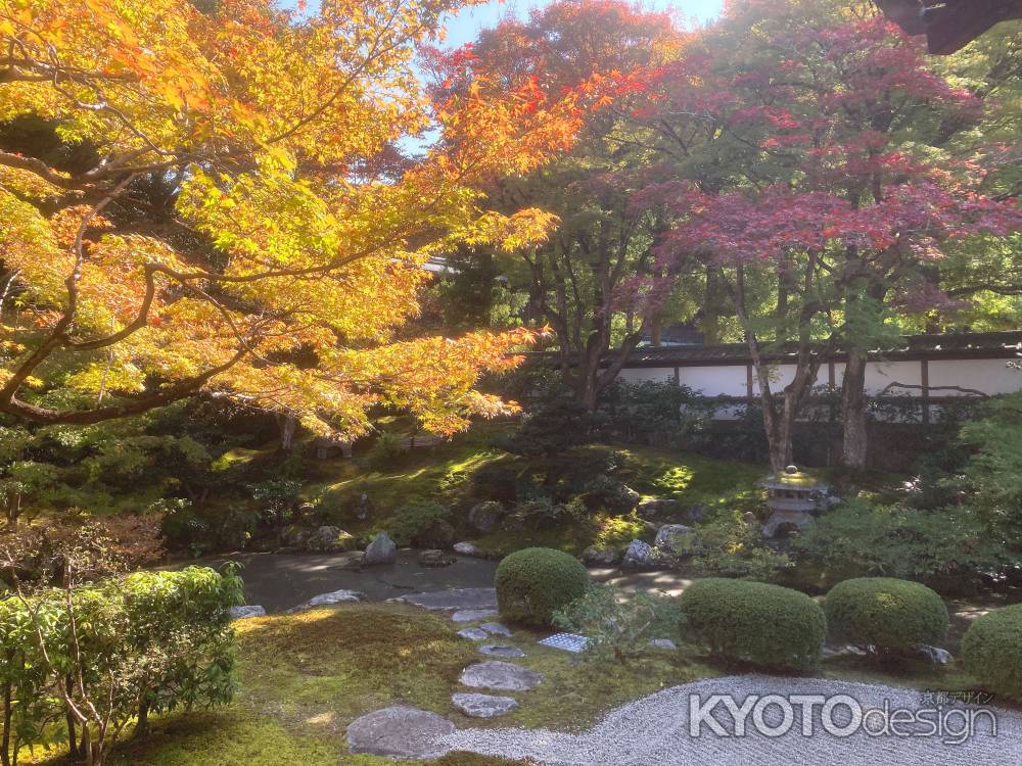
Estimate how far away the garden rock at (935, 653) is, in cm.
575.4
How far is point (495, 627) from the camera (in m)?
6.86
